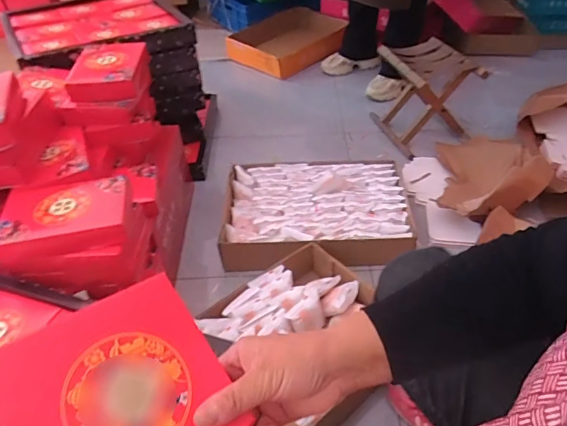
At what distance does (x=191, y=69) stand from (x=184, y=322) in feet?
3.513

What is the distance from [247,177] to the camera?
122.3 centimetres

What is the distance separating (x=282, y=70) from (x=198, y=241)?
2.963 ft

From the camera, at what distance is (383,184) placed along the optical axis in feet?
3.851

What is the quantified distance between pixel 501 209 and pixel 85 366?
102.8cm

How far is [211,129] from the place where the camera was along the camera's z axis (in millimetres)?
1548

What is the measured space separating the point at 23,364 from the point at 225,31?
214.9cm

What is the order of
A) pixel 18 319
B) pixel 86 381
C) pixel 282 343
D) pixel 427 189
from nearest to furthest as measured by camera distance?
pixel 86 381
pixel 282 343
pixel 18 319
pixel 427 189

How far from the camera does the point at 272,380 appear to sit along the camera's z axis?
12.45 inches

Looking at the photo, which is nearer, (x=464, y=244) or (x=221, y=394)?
(x=221, y=394)

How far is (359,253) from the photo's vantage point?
3.449 ft

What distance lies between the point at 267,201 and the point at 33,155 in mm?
524

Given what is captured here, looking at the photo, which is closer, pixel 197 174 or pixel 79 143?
pixel 79 143

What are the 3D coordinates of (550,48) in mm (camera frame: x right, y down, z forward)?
(1201, -736, 1900)

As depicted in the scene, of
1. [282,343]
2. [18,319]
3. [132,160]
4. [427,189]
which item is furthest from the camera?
[427,189]

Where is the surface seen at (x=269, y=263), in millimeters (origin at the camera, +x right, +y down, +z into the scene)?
(-33, 121, 1068)

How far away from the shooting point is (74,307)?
710mm

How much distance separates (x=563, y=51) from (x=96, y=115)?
196.9 cm

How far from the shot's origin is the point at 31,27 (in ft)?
4.311

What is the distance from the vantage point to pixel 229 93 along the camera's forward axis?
188.1 cm

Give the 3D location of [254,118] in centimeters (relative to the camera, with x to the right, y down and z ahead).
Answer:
(-11.9, -39.2, 183.9)

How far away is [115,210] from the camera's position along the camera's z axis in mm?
752

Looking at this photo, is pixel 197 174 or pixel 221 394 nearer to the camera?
pixel 221 394
